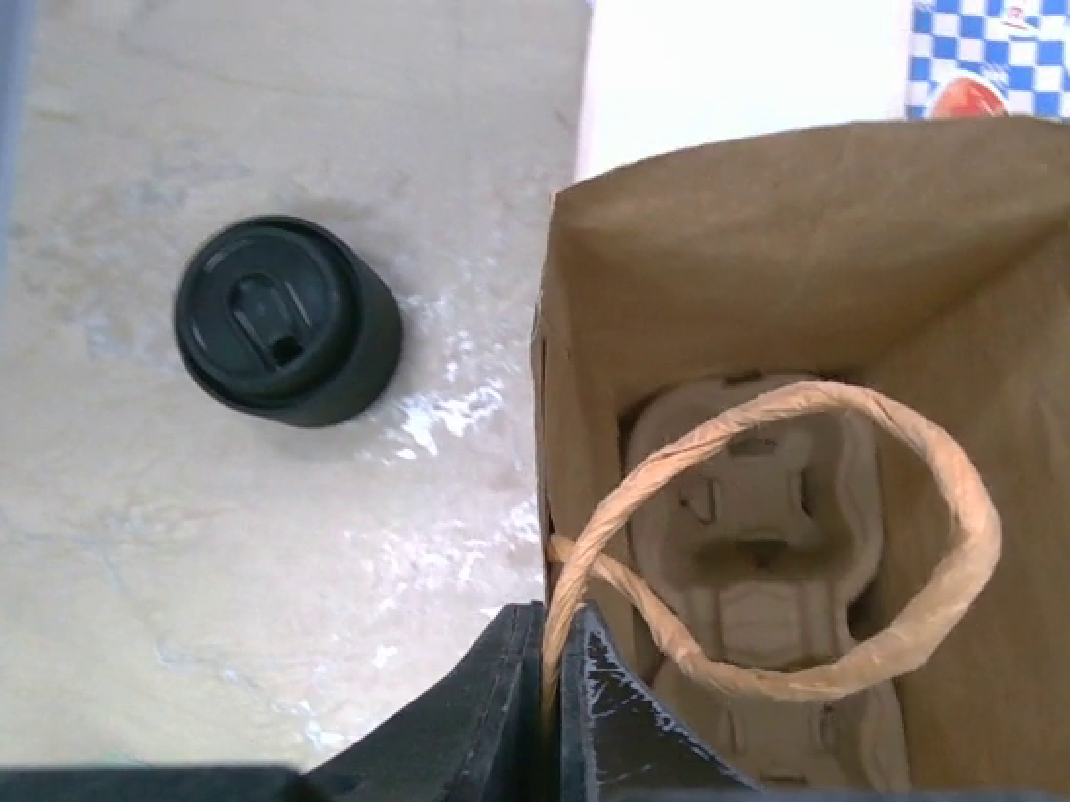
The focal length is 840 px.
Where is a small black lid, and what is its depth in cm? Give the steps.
Pixel: (266, 293)
Opposite edges: (181, 352), (349, 268)
Span in the image = √((349 - 181)² + (352 - 268)²) = 188 px
Actual span ≈ 8.0 cm
Depth = focal length · actual span / span in the image = 840 · 8.0 / 188 = 35.7 cm
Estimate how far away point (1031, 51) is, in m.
0.379
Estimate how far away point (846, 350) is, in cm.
24.8
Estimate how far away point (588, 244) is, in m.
0.165
